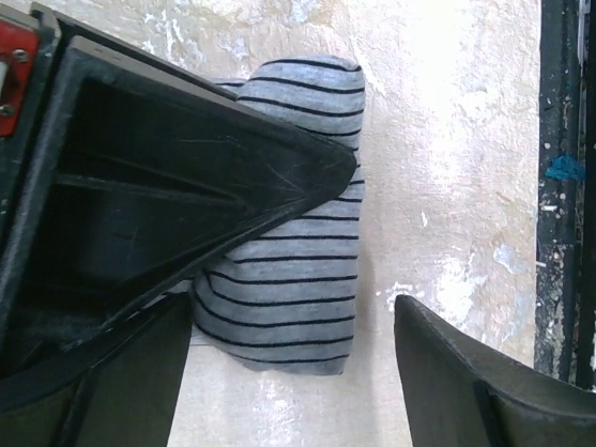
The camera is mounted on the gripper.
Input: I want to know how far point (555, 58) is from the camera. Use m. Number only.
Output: 0.164
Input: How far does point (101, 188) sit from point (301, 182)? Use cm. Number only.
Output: 5.3
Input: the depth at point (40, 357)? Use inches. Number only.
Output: 4.3
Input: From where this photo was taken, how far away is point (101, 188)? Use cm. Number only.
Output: 10.1
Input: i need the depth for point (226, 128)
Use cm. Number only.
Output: 11.0
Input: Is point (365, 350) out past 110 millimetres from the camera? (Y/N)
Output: Y
